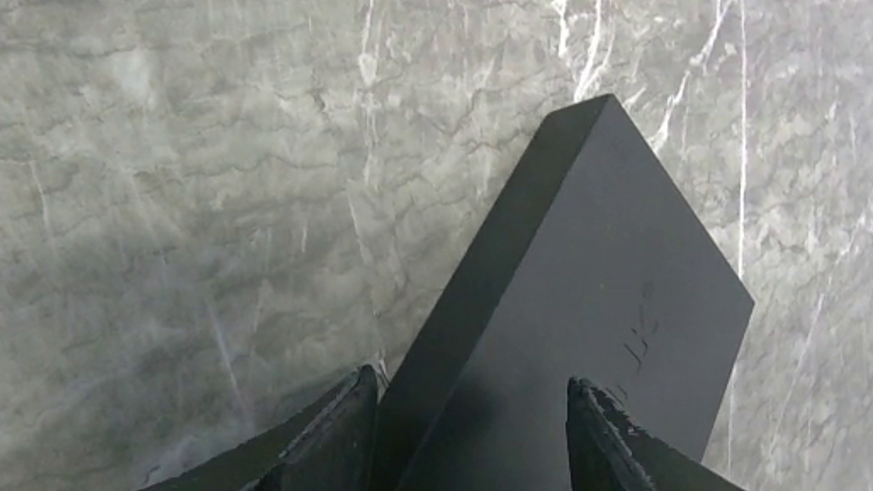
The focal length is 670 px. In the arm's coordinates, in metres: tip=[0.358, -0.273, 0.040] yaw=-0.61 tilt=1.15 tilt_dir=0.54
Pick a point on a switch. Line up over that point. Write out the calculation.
Switch: at (585, 306)
Going straight down, the gripper lands at: (462, 388)
Gap right in the image ≈ 0.040 m
Gap up in the image ≈ 0.022 m
Image right, in the arm's axes = (cos(yaw), sin(yaw)) = (cos(-0.61), sin(-0.61)) = (0.820, -0.573)
Image up, in the arm's axes = (-sin(yaw), cos(yaw)) = (0.573, 0.820)
Move = gap right × image right + gap up × image up = 0.040 × (0.820, -0.573) + 0.022 × (0.573, 0.820) = (0.045, -0.005) m
Target = tip + move = (0.358, -0.273) + (0.045, -0.005) = (0.403, -0.278) m
Length of the move = √(0.045² + (-0.005)²) = 0.045 m
Lined up before moving (within 0.02 m)? 0.045 ≥ 0.02, so no
